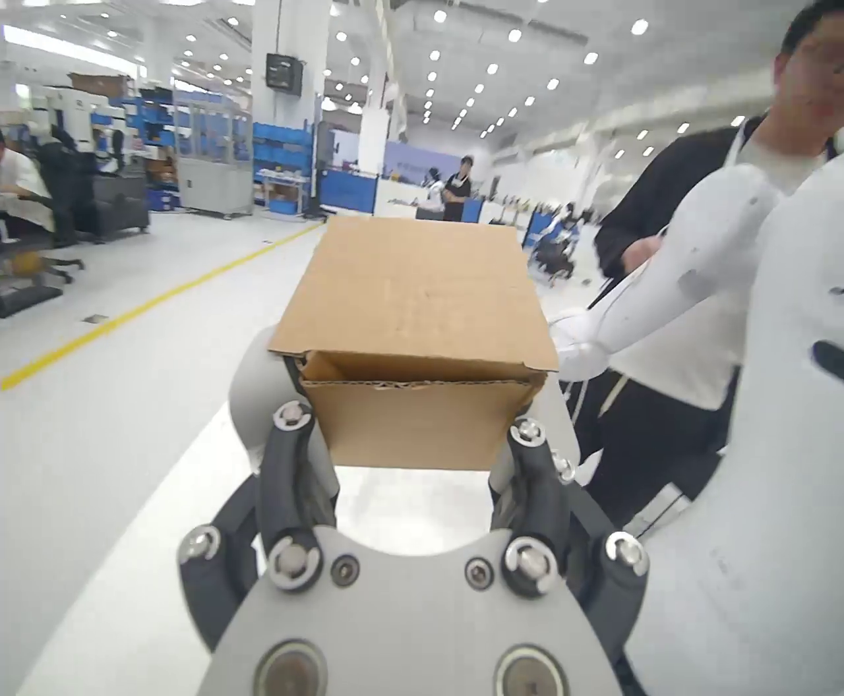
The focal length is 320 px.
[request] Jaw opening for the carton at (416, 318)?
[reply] 8 centimetres
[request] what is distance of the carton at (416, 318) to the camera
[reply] 10 centimetres
